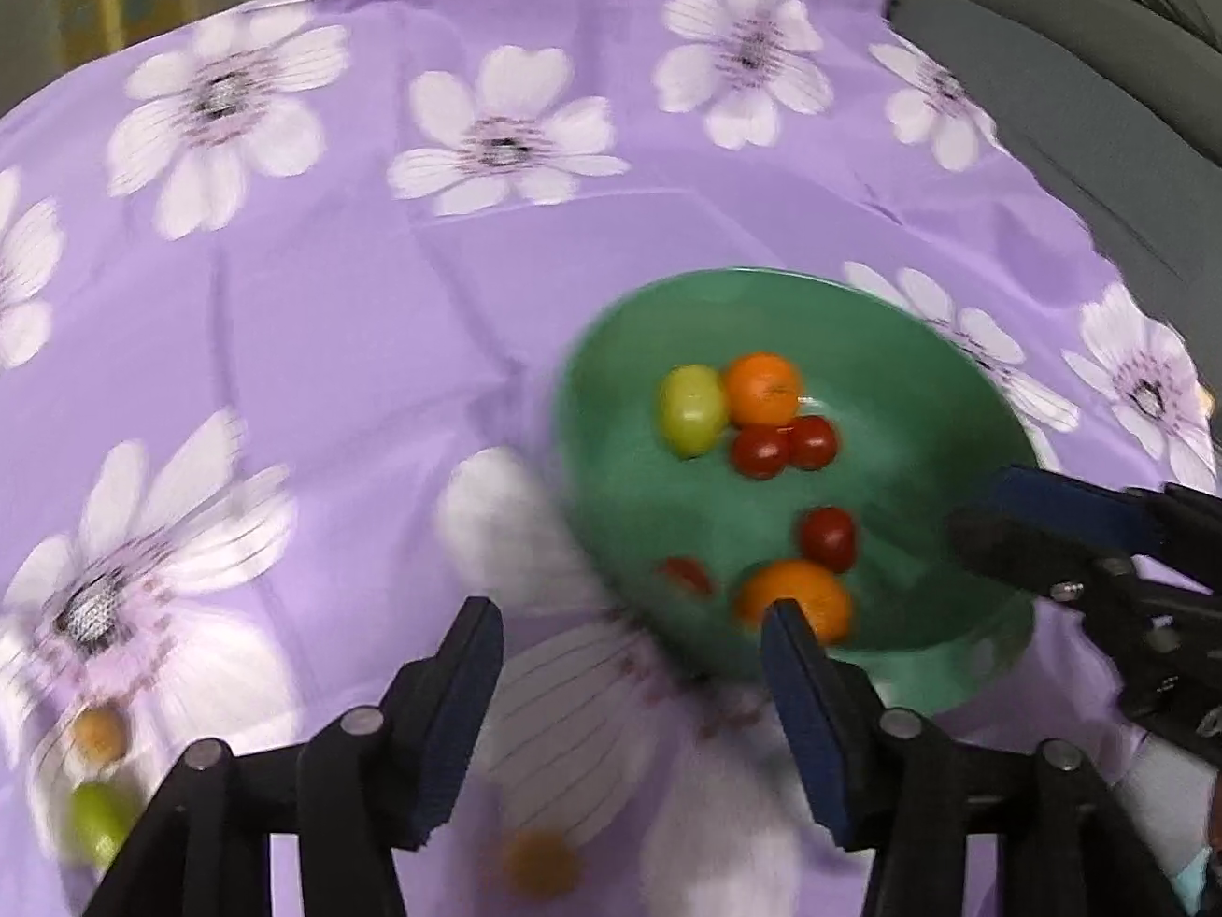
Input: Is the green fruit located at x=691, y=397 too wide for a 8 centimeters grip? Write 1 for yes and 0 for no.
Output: 0
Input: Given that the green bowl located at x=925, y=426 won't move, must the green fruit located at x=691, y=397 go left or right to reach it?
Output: right
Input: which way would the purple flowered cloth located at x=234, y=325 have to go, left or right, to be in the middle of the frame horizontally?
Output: right
